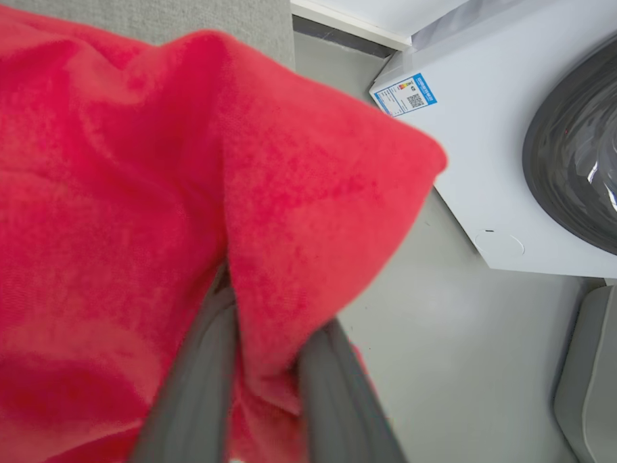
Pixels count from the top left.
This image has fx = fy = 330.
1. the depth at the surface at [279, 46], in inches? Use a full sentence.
The camera's distance to the surface at [279, 46] comes out to 7.6 in.
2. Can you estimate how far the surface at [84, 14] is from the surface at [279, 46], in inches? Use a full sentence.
In the real scene, the surface at [279, 46] and the surface at [84, 14] are separated by 4.2 in, point to point.
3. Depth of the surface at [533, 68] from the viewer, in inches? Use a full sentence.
From the lens, the surface at [533, 68] is about 21.0 in away.
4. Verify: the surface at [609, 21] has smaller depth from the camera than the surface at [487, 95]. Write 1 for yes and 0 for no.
1
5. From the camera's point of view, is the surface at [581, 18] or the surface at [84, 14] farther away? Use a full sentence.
Between the surface at [581, 18] and the surface at [84, 14], the one that lies farther from the camera is the surface at [581, 18].
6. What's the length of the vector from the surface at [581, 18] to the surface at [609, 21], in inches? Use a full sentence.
Measured in 3D, the distance from the surface at [581, 18] to the surface at [609, 21] is 1.2 in.
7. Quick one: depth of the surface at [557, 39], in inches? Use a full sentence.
The surface at [557, 39] lies at roughly 19.4 in from the camera.
